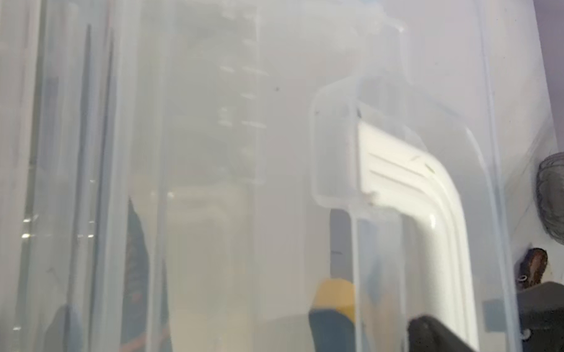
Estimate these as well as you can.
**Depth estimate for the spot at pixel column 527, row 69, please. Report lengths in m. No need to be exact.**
It's 0.58 metres away.

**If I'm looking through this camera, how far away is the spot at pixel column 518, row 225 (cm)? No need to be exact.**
Around 51 centimetres.

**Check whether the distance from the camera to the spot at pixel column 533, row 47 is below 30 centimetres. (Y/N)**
N

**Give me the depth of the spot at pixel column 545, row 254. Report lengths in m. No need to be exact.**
Maybe 0.52 metres.

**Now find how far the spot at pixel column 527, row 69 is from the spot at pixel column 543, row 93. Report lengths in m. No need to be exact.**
It comes to 0.05 metres.

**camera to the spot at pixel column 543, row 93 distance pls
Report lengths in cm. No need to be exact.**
Maybe 61 centimetres.

